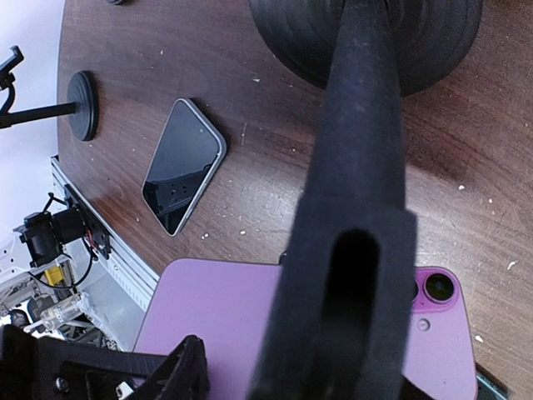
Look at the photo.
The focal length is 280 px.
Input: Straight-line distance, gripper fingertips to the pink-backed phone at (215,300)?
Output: The pink-backed phone at (215,300) is 3.8 centimetres away.
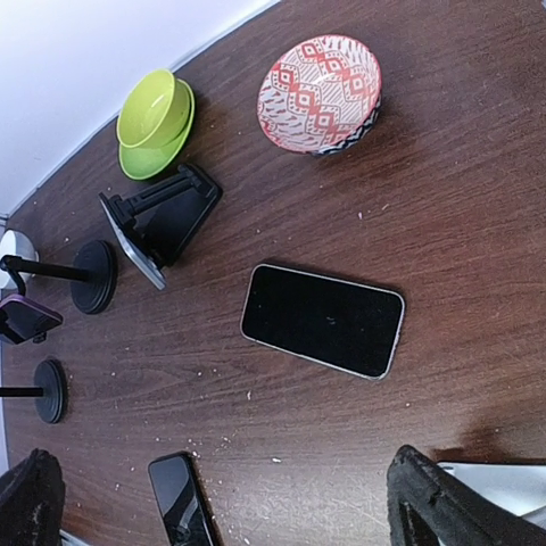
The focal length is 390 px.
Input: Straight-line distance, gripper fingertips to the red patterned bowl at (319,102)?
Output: The red patterned bowl is 34.3 centimetres away.
